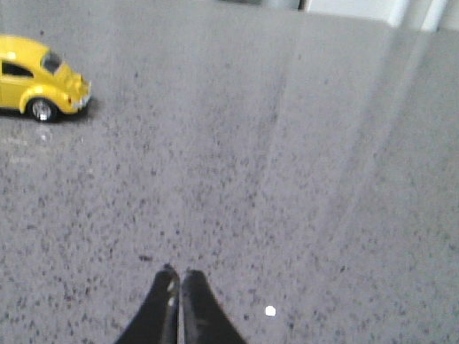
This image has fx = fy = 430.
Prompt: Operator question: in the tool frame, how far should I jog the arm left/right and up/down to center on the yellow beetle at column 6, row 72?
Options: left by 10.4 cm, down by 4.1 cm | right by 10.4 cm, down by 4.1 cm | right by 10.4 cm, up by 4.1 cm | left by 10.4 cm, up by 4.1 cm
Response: left by 10.4 cm, up by 4.1 cm

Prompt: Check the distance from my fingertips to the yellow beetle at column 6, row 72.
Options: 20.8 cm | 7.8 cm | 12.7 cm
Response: 20.8 cm

